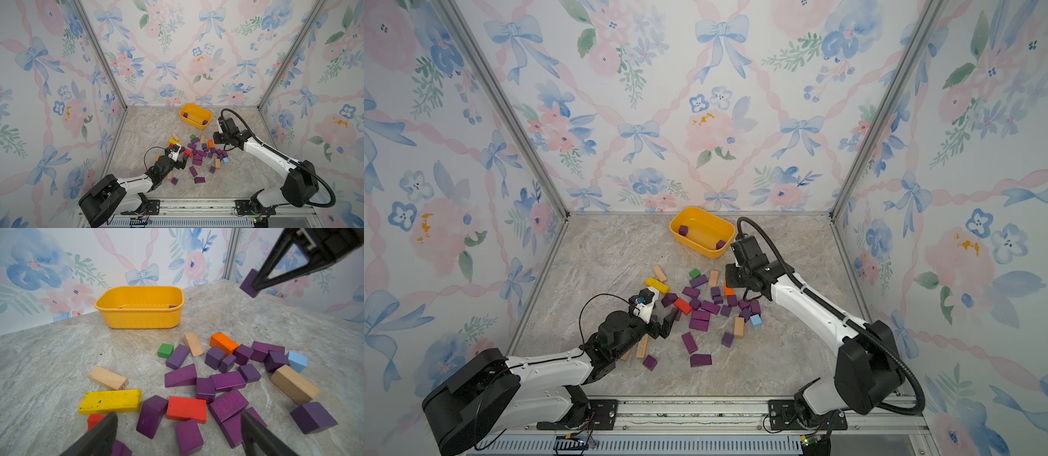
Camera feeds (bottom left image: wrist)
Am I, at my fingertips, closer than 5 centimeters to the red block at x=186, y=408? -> no
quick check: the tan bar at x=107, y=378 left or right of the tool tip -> left
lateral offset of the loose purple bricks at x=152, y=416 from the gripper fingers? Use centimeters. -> 3.9 centimeters left
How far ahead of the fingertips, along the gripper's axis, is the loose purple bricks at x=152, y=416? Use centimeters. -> 5.7 centimeters
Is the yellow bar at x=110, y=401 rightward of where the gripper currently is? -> no
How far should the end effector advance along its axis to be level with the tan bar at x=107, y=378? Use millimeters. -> 120 millimeters
